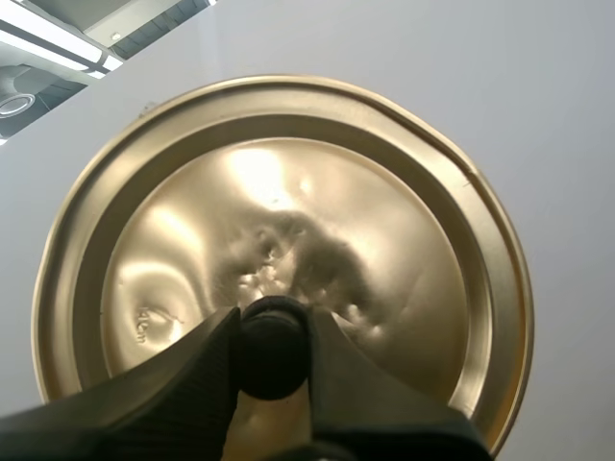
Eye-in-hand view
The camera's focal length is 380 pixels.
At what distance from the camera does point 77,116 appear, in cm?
33.7 cm.
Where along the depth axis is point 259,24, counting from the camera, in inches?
13.3 in.
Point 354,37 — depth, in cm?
32.9 cm.
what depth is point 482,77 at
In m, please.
0.321 m.
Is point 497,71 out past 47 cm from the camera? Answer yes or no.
No.
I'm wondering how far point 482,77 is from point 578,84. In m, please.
0.082 m.
